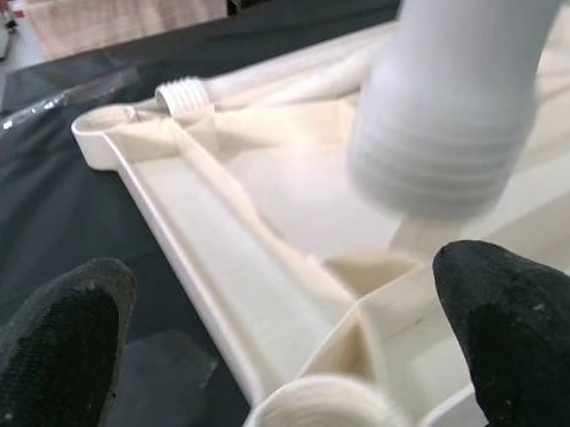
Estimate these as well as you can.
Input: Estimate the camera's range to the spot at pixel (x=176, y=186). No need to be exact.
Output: 0.32 m
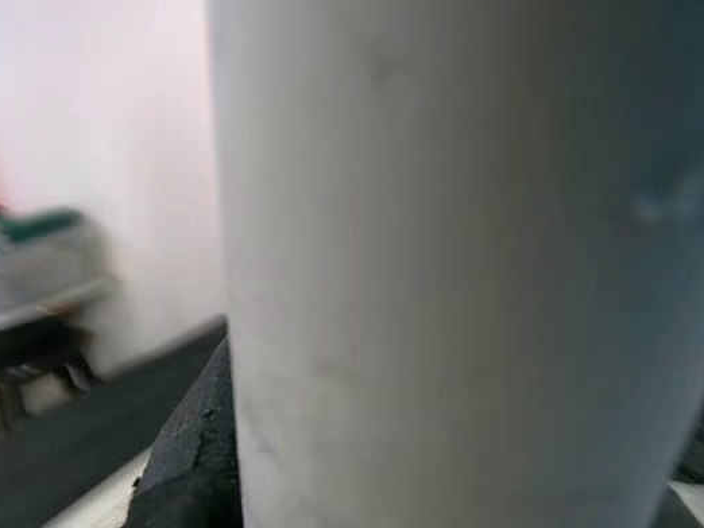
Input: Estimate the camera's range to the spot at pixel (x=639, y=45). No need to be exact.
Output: 0.04 m
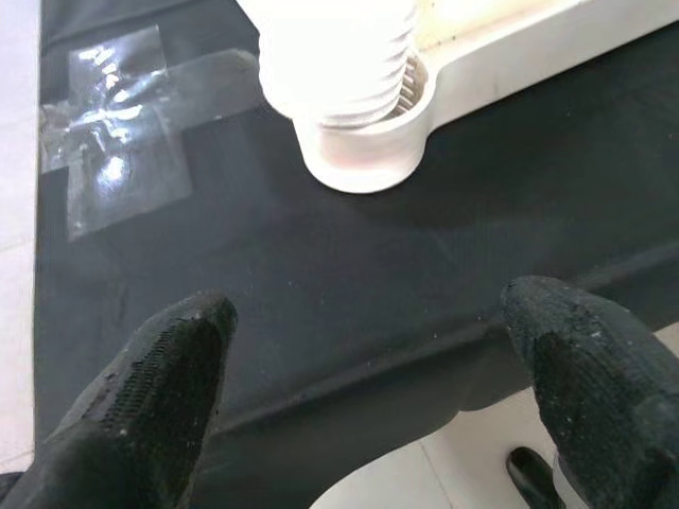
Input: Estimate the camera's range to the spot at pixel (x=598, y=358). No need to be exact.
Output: 0.07 m
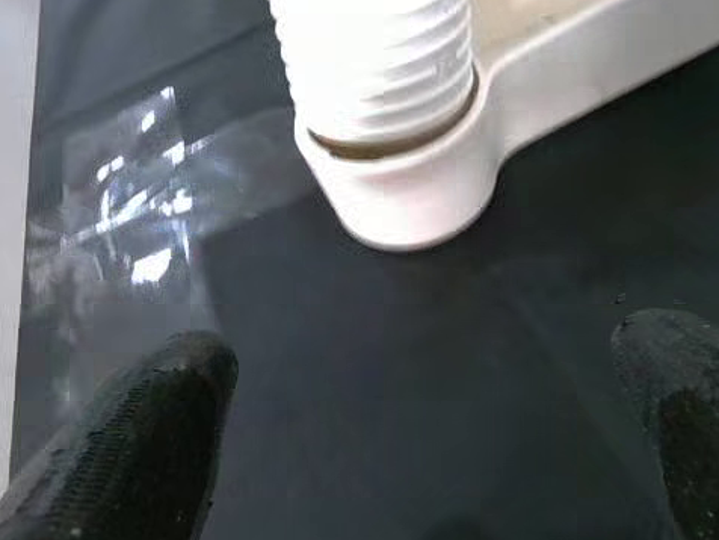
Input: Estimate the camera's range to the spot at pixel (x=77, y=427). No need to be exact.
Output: 0.07 m
